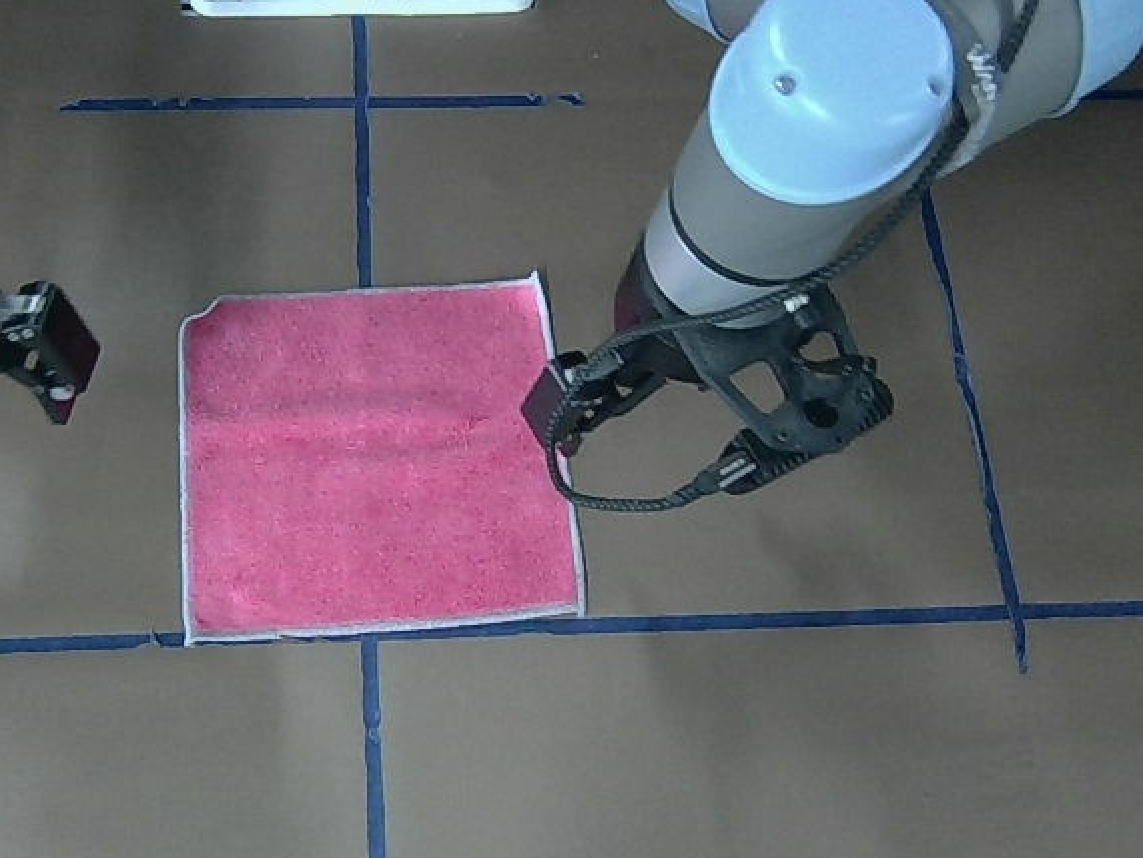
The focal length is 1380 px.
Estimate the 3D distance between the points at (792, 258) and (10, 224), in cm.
60.0
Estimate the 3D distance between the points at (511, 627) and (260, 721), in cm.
16.1
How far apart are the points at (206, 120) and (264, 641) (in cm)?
38.8
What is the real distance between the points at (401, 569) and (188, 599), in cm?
13.1
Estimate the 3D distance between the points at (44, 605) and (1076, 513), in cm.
65.2
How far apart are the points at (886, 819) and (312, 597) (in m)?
0.36
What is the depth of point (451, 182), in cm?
96.9
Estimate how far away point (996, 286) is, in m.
0.96
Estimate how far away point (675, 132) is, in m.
1.00
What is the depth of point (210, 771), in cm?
80.1
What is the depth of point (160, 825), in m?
0.78
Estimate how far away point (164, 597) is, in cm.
84.0
